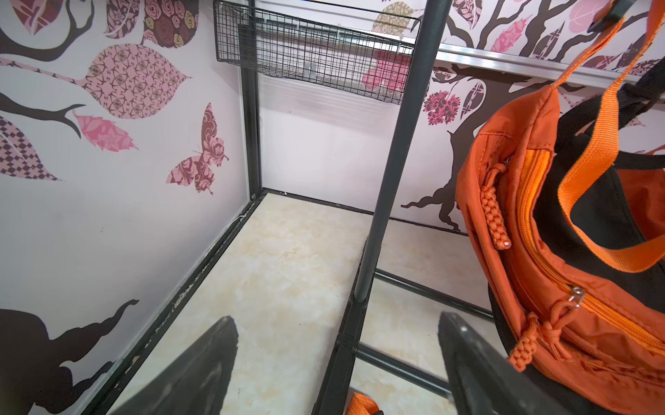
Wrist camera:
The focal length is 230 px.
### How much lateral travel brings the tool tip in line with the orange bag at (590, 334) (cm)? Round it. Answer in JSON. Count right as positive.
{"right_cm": 22}

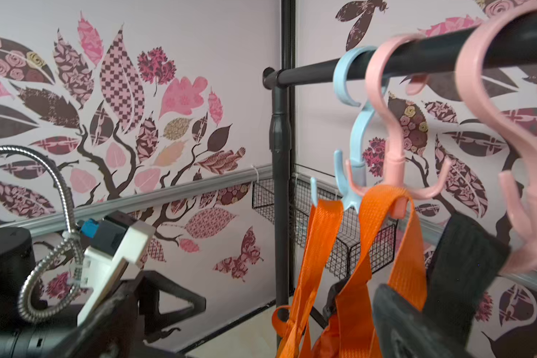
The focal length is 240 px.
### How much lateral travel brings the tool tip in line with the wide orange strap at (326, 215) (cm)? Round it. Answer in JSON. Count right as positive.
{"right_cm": 6}

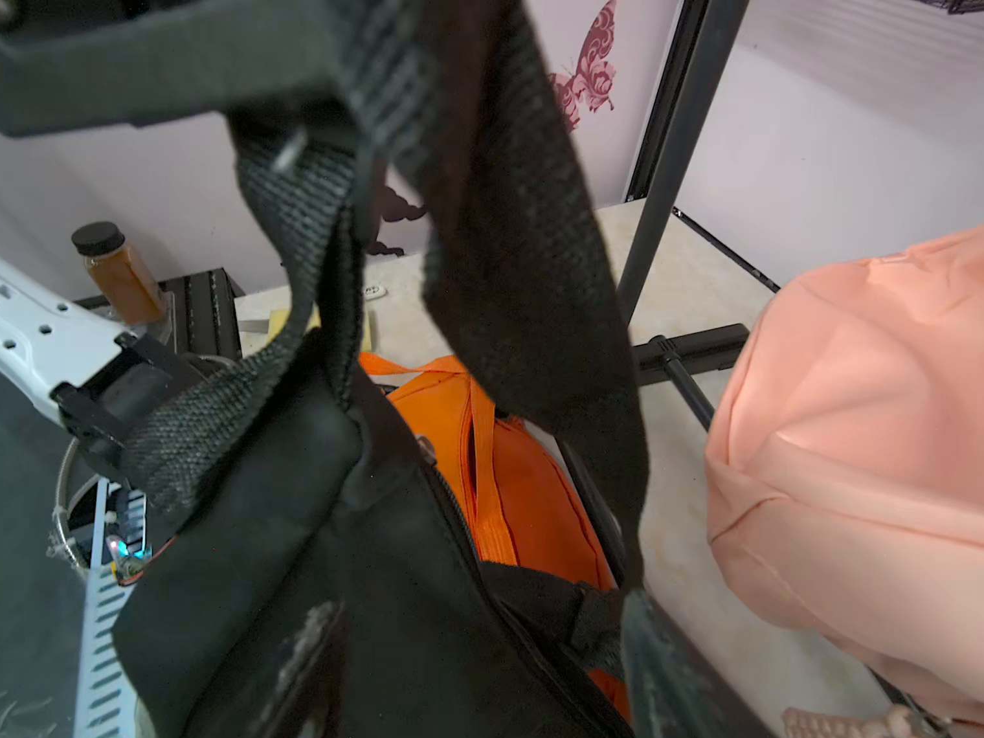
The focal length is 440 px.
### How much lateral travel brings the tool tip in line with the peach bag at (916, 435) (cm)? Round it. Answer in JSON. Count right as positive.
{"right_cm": 18}

